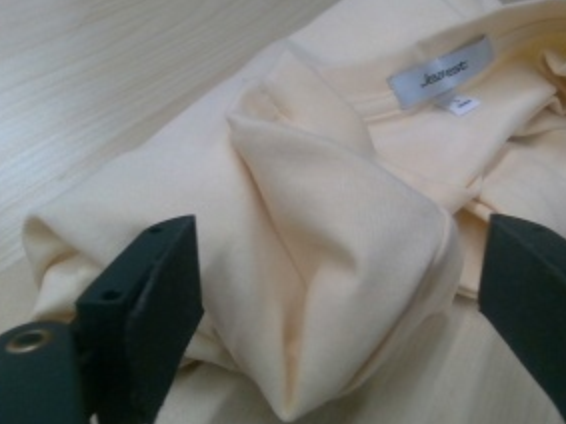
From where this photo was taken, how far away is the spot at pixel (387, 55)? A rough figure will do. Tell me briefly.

The spot at pixel (387, 55) sits about 19 centimetres away.

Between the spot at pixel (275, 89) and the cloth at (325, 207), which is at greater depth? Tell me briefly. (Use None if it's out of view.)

The spot at pixel (275, 89) is further away.

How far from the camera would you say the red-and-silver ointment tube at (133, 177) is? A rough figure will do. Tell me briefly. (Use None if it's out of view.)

None

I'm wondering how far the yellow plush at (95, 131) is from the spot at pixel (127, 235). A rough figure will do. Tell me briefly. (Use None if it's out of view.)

None

